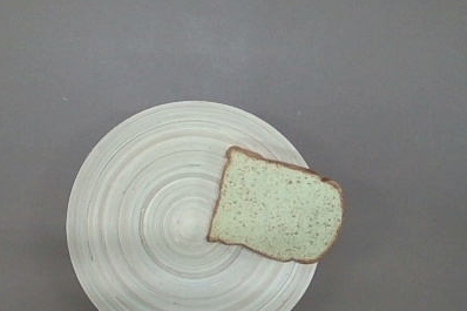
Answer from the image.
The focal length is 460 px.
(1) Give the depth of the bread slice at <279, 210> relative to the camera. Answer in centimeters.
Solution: 51.5 cm
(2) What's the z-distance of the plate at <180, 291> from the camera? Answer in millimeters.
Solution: 565 mm
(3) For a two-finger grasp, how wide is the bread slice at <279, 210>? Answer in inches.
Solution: 5.4 in
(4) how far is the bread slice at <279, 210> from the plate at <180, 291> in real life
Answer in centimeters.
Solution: 15.9 cm
